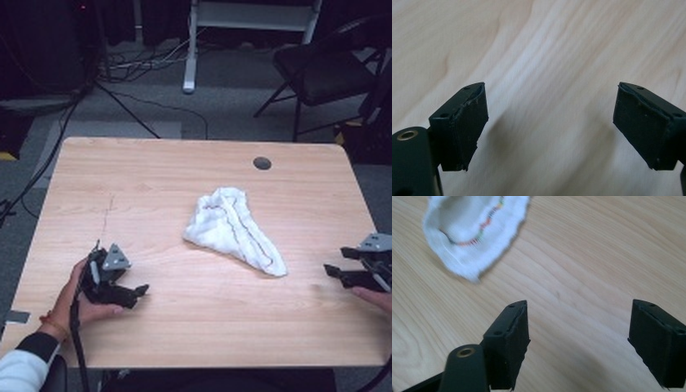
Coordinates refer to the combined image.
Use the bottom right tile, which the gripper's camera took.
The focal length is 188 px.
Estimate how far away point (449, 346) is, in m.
0.133
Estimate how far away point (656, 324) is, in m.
0.075
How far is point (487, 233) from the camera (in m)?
0.187
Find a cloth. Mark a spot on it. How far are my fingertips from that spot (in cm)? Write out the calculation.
Where the fingertips would meet: at (578, 310), depth ≈ 11.2 cm
Cloth: at (473, 232), depth ≈ 18.6 cm
Ahead = object depth - fingertip depth = 18.6 - 11.2 = 7.4 cm
Right of the fingertips ≈ -9.8 cm
Down from the fingertips ≈ -7.3 cm
Straight-line distance = √(ahead² + right² + down²) = √(7.4² + (-9.8)² + (-7.3)²) = 14.3 cm
